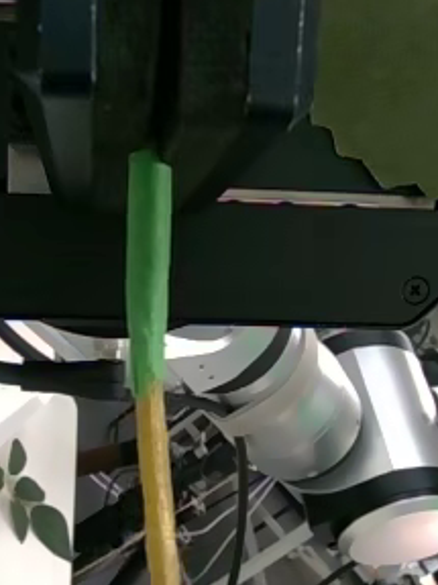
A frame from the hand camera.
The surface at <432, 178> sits 13 centimetres from the camera.
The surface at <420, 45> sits 13 centimetres from the camera.
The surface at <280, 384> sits 38 centimetres from the camera.
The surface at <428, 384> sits 50 centimetres from the camera.
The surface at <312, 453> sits 42 centimetres from the camera.
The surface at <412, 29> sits 13 centimetres from the camera.
